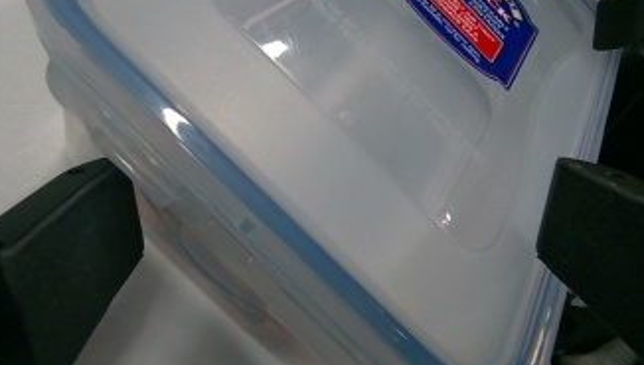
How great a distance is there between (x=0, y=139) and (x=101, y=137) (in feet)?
0.197

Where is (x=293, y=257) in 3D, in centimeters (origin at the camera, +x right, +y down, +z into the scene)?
(-0.5, 1.3, 7.2)

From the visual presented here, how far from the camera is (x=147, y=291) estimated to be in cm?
11.8

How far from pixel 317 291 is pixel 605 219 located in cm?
5.5

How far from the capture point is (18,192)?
0.371 feet

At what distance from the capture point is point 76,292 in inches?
2.75

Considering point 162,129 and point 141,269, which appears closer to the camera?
point 162,129

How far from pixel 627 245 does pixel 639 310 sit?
1.1cm

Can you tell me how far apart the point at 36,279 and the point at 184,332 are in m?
0.064

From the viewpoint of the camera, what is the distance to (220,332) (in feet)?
0.403

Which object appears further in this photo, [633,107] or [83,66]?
[633,107]

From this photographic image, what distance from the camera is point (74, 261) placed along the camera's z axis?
0.069 metres

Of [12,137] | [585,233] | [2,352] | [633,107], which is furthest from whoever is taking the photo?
[633,107]

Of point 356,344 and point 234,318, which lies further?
point 234,318

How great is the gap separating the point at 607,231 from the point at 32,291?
0.317 ft

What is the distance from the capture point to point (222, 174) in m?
0.071

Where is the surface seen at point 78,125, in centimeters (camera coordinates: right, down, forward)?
(-7.4, -1.7, 12.8)

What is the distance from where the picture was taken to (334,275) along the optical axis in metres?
0.073

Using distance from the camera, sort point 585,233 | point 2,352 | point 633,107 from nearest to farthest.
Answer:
point 2,352 < point 585,233 < point 633,107

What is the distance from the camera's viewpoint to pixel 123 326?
112 millimetres

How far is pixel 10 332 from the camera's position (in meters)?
0.058

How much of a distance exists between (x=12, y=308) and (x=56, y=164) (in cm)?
7.5

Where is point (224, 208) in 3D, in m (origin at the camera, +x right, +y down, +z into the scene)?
(-0.017, 0.004, 0.072)
